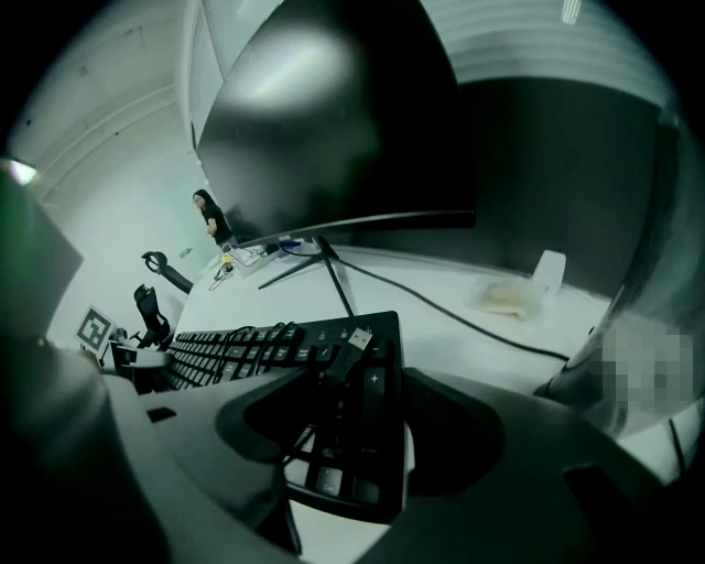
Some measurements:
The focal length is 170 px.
Q: Under 34 centimetres from the camera, the point at (285,154)?
A: yes
Q: Under 40 centimetres from the camera, the point at (404,350)?
A: yes
Q: Under 5 centimetres from the camera, the point at (378,386)?
A: no
Q: Under 10 centimetres from the camera, the point at (355,306)?
A: no
Q: Under 20 centimetres from the camera, the point at (379,397)?
A: yes
Q: Under 22 centimetres from the camera, the point at (292,373)?
A: yes
Q: Quick one: depth of the point at (328,181)?
A: approximately 18.3 centimetres
Q: How far is the point at (285,154) to the point at (404,350)?
A: approximately 29.8 centimetres
